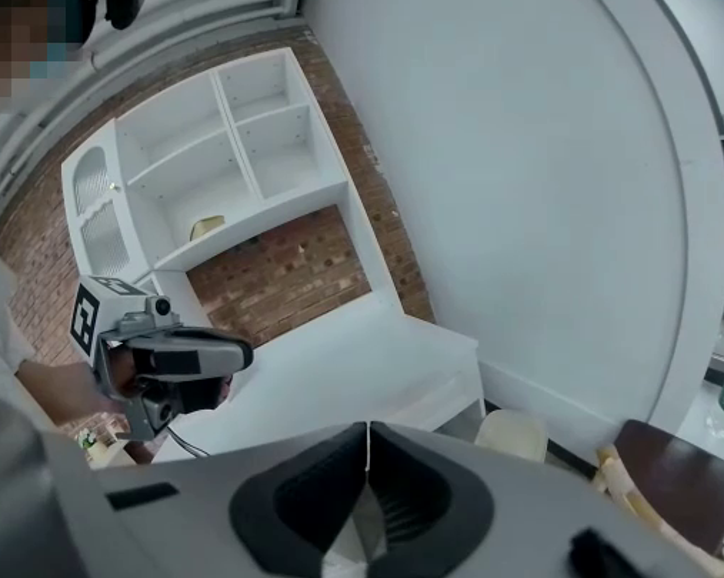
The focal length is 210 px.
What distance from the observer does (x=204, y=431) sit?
485mm

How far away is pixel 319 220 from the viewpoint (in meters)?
1.00

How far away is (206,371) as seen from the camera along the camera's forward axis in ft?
0.48

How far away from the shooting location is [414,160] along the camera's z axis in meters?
0.85

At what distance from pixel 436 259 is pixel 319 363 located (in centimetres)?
71.0

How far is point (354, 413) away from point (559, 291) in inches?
25.29

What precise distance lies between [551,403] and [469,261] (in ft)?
2.08

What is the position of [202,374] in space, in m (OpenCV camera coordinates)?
(-0.133, 0.067, 0.145)

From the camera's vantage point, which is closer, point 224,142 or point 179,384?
point 179,384

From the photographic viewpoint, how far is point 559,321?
1.678ft

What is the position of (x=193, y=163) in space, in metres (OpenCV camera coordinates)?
(-0.613, -0.482, 0.636)

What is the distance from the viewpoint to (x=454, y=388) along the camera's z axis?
16.91 inches

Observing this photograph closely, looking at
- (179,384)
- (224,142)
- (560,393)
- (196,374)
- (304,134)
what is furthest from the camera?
(304,134)

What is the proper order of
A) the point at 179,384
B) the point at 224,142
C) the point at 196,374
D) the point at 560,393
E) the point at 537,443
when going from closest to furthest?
the point at 196,374 → the point at 179,384 → the point at 537,443 → the point at 560,393 → the point at 224,142

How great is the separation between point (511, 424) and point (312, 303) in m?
0.91

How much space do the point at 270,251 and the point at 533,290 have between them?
1032 millimetres

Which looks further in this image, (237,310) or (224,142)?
(237,310)

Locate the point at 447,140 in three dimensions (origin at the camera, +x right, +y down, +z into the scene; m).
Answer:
(0.290, -0.523, 0.659)

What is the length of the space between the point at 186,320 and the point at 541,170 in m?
1.14

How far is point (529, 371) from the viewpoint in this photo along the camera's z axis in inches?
26.15

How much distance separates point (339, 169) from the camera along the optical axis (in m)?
0.70

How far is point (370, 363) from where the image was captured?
55.2 cm

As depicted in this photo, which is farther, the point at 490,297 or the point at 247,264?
the point at 247,264
